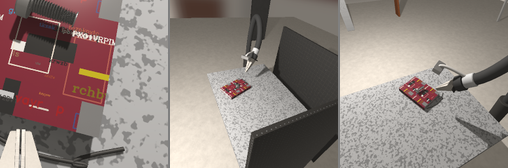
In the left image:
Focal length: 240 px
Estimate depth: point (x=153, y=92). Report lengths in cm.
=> 27.2 centimeters, roughly.
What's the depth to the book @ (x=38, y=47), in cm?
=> Approximately 23.0 centimeters.
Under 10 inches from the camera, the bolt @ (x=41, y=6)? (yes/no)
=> yes
